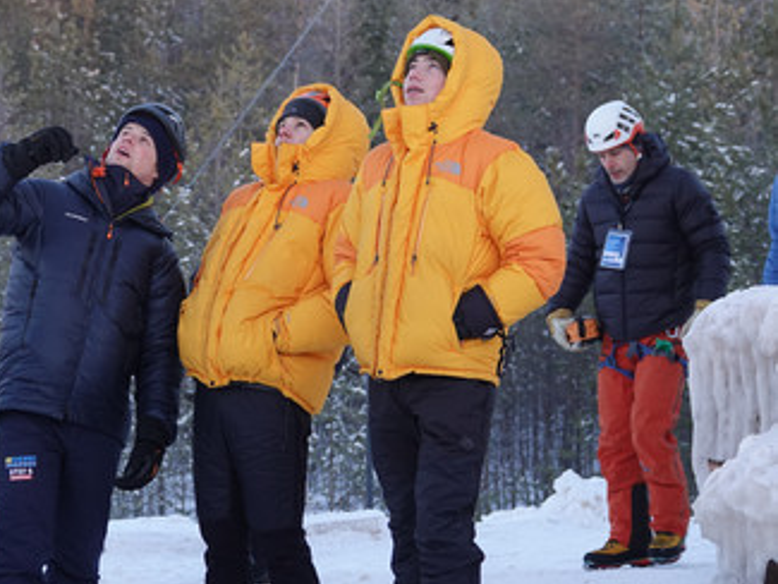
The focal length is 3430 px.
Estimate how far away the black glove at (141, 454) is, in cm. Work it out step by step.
Opposite edges: (156, 420), (131, 491)
Actual size ≈ 21.0 cm
Apparent size = √((156 − 131)² + (491 − 420)²) = 75 px
Distance from the camera = focal length × actual size / apparent size = 3430 × 21.0 / 75 = 960.4 cm
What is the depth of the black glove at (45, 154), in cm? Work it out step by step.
Opposite edges: (4, 164), (73, 137)
Actual size ≈ 20.4 cm
Apparent size = √((73 − 4)² + (164 − 137)²) = 74 px
Distance from the camera = focal length × actual size / apparent size = 3430 × 20.4 / 74 = 945.6 cm
